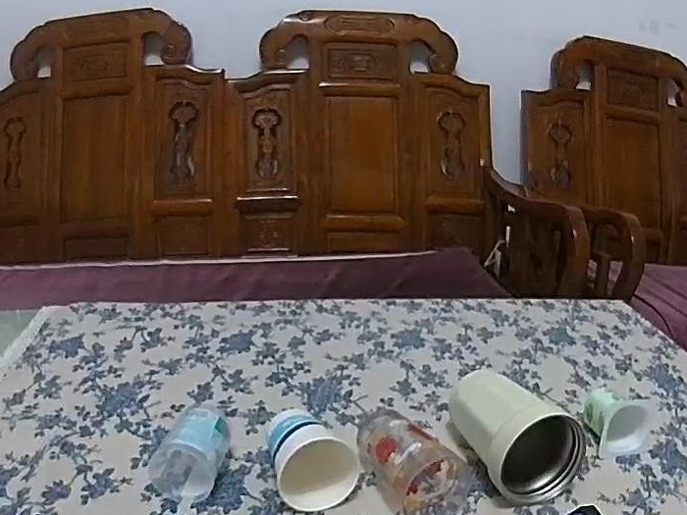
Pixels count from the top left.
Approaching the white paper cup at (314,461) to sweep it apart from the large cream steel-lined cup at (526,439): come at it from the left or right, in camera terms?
right
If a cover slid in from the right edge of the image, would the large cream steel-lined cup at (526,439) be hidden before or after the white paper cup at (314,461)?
before
